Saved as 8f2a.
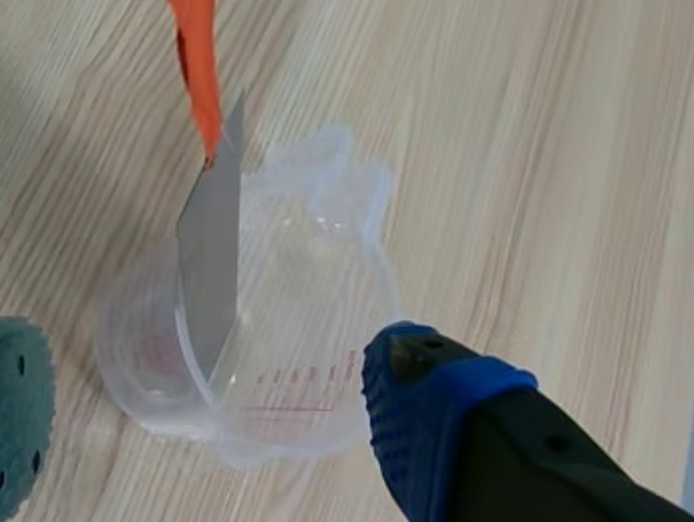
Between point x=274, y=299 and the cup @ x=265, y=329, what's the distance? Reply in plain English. It comes to 1.5 cm.
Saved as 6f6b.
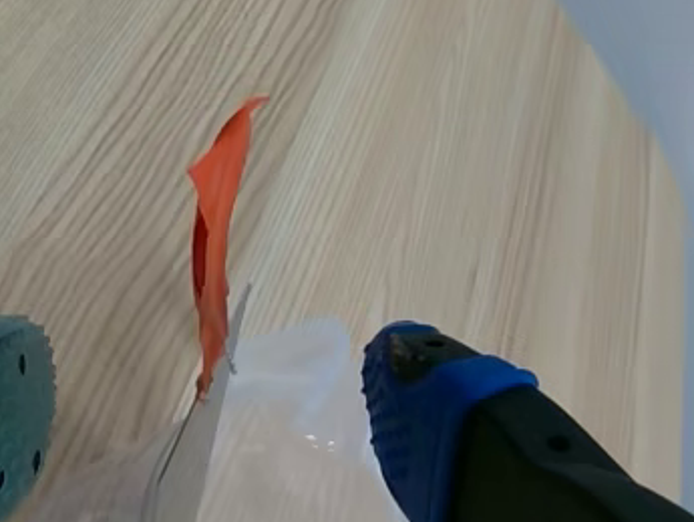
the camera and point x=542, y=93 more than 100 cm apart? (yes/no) no
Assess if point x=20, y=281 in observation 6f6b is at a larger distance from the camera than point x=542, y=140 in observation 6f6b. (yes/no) no
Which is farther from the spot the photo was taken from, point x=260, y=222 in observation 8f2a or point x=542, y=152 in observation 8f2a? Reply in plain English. Point x=542, y=152 in observation 8f2a is farther.
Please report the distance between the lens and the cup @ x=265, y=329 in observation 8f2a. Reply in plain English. It's 35.0 cm away.
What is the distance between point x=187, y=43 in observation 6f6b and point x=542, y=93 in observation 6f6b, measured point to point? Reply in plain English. The distance is about 32.0 cm.
